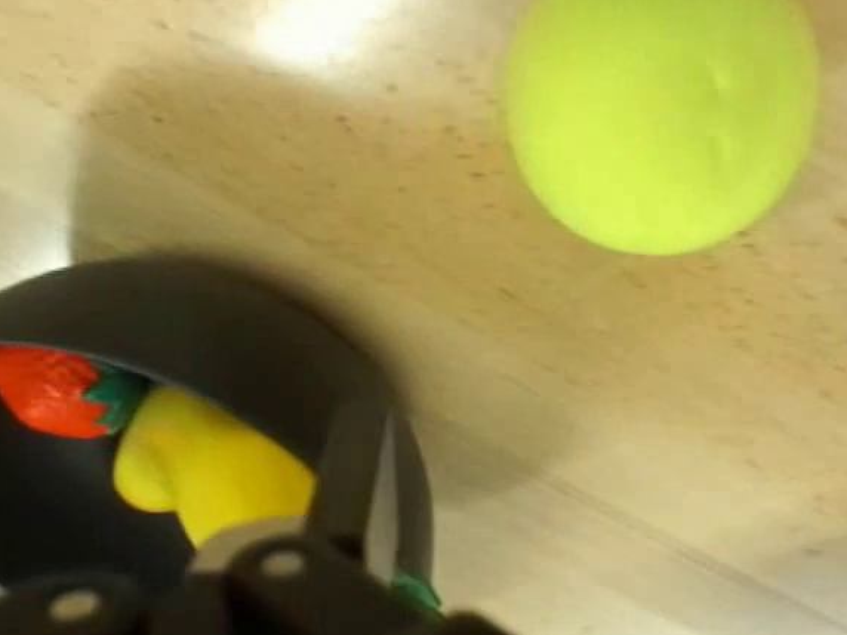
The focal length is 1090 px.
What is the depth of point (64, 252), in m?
0.329
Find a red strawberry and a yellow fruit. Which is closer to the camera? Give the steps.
Red strawberry: pixel (51, 392), depth ≈ 31.8 cm
Yellow fruit: pixel (664, 98), depth ≈ 19.4 cm
Depths: 19.4 < 31.8
Closer to the camera: yellow fruit
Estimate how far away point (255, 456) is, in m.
0.295
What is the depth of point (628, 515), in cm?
33.5
